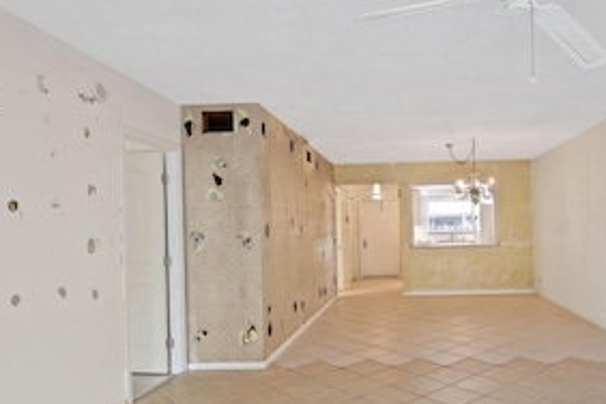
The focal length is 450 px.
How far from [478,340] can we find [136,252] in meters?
3.47

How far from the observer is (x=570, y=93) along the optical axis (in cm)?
361

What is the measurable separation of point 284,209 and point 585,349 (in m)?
3.42

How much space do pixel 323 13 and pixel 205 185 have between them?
227cm

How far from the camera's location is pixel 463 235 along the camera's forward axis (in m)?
7.65

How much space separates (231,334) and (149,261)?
3.12ft

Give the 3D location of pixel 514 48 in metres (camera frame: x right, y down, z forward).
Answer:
(1.39, -0.98, 2.73)

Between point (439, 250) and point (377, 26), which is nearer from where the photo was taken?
point (377, 26)

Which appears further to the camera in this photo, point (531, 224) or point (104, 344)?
point (531, 224)

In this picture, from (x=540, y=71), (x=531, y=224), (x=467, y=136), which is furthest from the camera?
(x=531, y=224)

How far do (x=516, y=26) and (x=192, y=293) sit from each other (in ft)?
11.1

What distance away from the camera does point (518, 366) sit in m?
3.59

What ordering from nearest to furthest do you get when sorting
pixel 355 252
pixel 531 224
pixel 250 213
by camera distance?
1. pixel 250 213
2. pixel 531 224
3. pixel 355 252

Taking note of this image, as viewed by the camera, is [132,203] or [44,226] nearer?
[44,226]

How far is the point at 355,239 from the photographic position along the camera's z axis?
10.8m

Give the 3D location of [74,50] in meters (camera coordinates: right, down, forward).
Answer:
(-1.31, -0.91, 3.25)

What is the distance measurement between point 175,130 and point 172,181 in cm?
45

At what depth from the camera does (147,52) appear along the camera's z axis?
3.23 metres

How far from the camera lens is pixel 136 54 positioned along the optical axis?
3286 millimetres

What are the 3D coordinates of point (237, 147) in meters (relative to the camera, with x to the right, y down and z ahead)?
(-0.49, -0.46, 4.32)

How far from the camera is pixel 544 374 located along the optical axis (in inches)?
131

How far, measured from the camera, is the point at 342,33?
8.76 feet

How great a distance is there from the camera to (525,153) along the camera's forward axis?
22.0 ft
